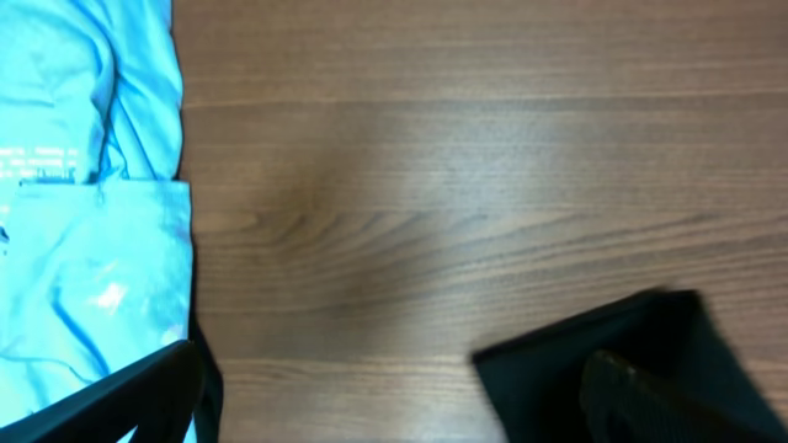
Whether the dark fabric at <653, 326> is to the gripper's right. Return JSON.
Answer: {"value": true}
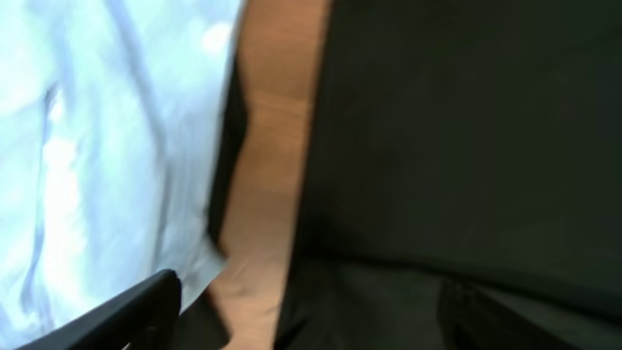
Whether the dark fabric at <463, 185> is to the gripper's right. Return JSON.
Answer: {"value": true}
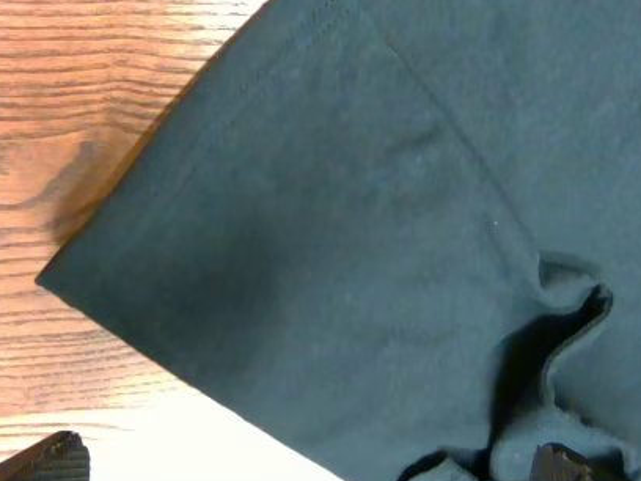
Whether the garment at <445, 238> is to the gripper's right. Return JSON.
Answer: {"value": true}
